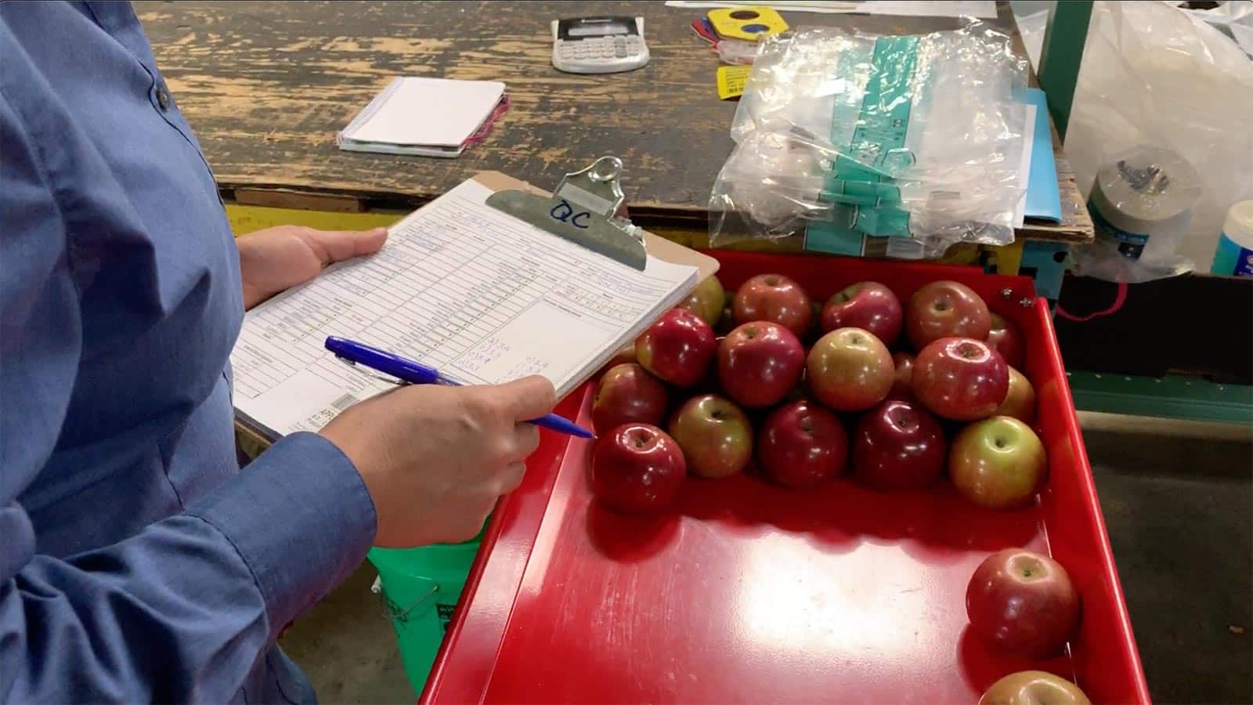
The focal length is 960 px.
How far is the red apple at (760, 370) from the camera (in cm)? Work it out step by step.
Opposite edges: (716, 362), (805, 362)
True size ≈ 9.3 cm
Size in pixels = 805 - 716 = 89 px
Distance = focal length × true size / size in pixels = 960 × 9.3 / 89 = 100.3 cm
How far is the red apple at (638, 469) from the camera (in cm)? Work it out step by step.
Opposite edges: (589, 469), (686, 469)
True size ≈ 9.6 cm
Size in pixels = 686 - 589 = 97 px
Distance = focal length × true size / size in pixels = 960 × 9.6 / 97 = 95.0 cm
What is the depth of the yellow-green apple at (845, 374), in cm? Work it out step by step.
Opposite edges: (805, 369), (895, 369)
True size ≈ 9.3 cm
Size in pixels = 895 - 805 = 90 px
Distance = focal length × true size / size in pixels = 960 × 9.3 / 90 = 99.2 cm
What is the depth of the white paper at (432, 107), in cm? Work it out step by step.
Opposite edges: (339, 134), (505, 86)
True size ≈ 24.3 cm
Size in pixels = √((505 - 339)² + (134 - 86)²) = 173 px
Distance = focal length × true size / size in pixels = 960 × 24.3 / 173 = 134.8 cm
